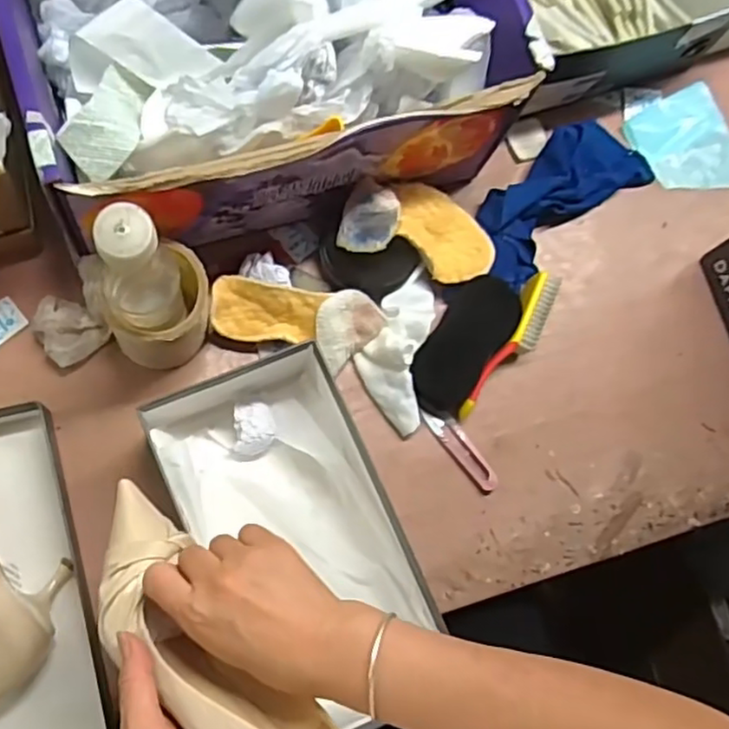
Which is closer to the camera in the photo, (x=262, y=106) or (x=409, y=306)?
(x=262, y=106)

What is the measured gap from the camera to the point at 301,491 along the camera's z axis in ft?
1.88

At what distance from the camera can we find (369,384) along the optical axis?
63.1cm

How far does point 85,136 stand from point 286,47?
0.18 metres

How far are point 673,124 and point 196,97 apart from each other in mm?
504

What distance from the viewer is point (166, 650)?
38.4 centimetres

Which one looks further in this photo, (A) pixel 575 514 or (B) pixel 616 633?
(B) pixel 616 633

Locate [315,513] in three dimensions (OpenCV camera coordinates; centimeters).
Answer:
(-4.5, 13.3, 56.9)

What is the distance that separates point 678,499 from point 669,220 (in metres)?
0.29

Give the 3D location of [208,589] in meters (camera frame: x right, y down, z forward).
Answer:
(-0.087, 0.126, 0.345)

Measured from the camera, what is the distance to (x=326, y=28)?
57.1 centimetres

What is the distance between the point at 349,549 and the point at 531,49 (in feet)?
1.39

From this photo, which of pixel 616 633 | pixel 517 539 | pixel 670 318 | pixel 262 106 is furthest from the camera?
pixel 616 633

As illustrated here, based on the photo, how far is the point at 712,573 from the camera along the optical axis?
3.066 ft

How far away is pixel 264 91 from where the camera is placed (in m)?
0.55

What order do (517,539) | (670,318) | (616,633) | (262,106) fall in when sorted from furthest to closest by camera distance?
(616,633), (670,318), (517,539), (262,106)

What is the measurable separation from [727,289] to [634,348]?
0.11 m

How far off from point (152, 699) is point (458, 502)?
360 millimetres

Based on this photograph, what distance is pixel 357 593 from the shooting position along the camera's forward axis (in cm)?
54.6

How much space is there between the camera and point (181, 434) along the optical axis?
1.873 ft

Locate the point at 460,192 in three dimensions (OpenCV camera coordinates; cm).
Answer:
(9.0, -16.6, 72.3)

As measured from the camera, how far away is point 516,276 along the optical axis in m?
0.69

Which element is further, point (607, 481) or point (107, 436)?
point (607, 481)
